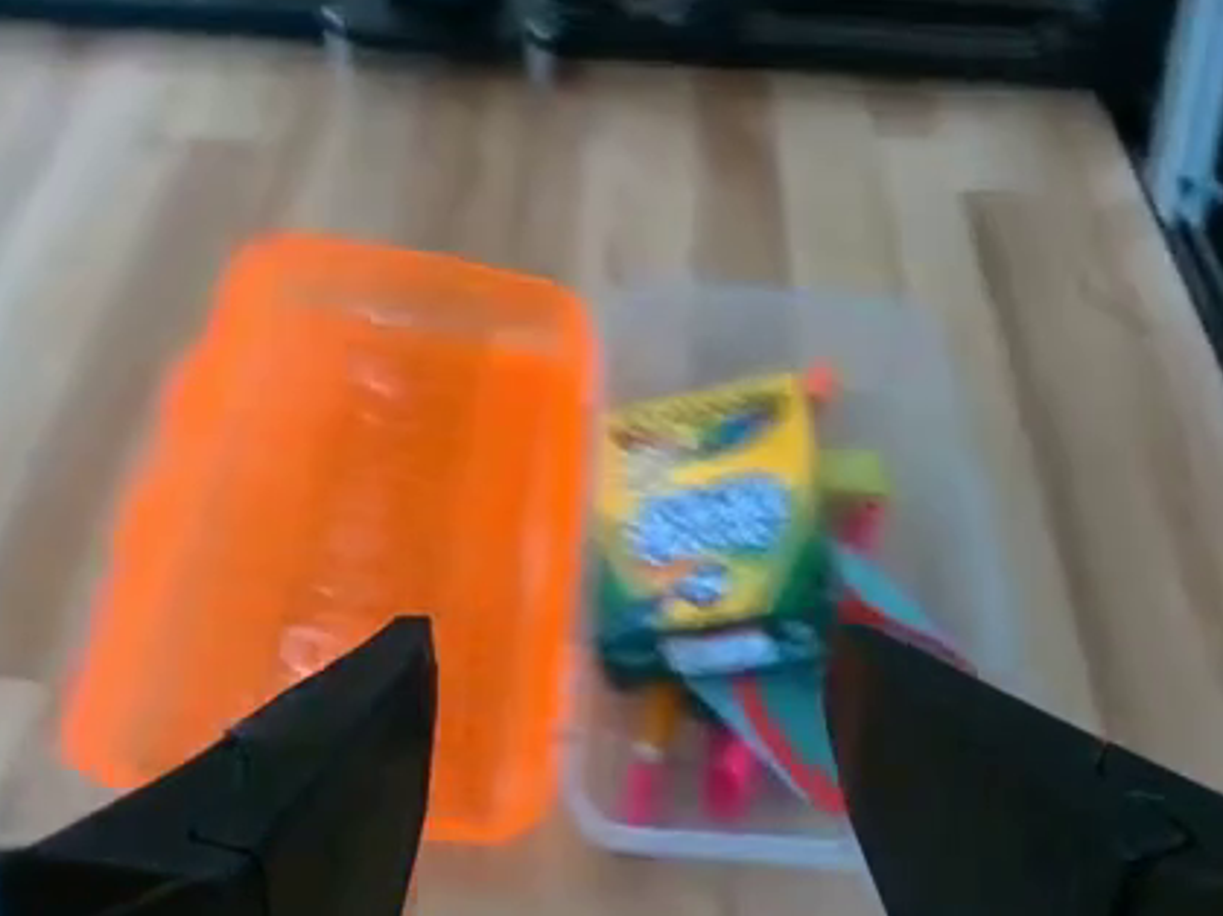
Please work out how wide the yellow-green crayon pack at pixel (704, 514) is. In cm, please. Looks like 7.1 centimeters.
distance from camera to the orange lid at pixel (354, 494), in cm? Maybe 35.5 centimeters.
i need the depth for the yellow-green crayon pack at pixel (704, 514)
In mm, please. Approximately 296 millimeters.
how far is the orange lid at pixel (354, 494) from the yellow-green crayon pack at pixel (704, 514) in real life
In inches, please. About 5.4 inches apart.
